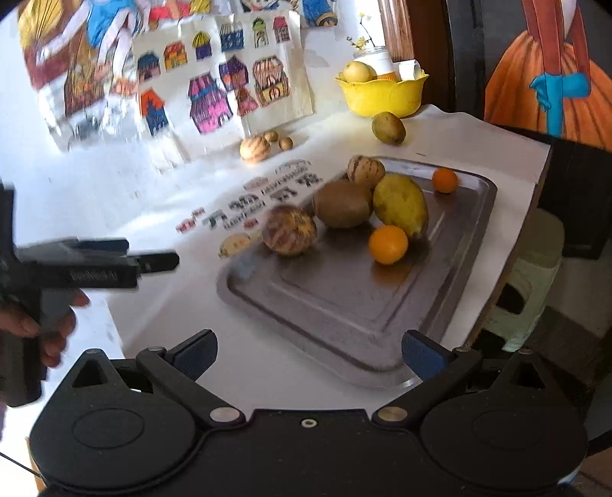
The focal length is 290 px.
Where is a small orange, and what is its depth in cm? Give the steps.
Position in the image: (387, 244)
Opposite edges: (373, 258), (402, 230)
Apparent span = √((402 − 373)² + (258 − 230)²) = 40 px
True span ≈ 3.5 cm
Distance = focal length × true span ÷ apparent span = 290 × 3.5 ÷ 40 = 25.4 cm
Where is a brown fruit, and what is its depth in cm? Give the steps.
Position in the image: (343, 204)
Opposite edges: (313, 203), (371, 203)
Apparent span = 371 − 313 = 58 px
True span ≈ 5.8 cm
Distance = focal length × true span ÷ apparent span = 290 × 5.8 ÷ 58 = 29.0 cm
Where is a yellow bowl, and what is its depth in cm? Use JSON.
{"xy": [373, 97], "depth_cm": 48.6}
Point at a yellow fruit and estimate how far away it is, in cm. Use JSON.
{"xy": [400, 204], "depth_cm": 24.4}
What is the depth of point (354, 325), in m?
0.21
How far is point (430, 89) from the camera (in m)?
0.60
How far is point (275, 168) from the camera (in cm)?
44.8
